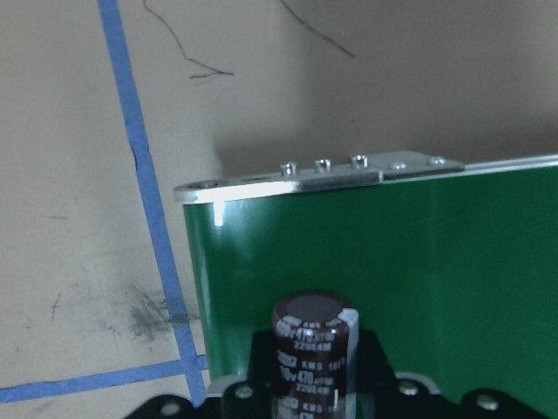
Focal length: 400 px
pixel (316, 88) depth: 21.8cm
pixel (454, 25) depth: 21.4cm
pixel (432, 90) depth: 22.0cm
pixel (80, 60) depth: 21.1cm
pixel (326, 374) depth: 13.7cm
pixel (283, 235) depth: 16.1cm
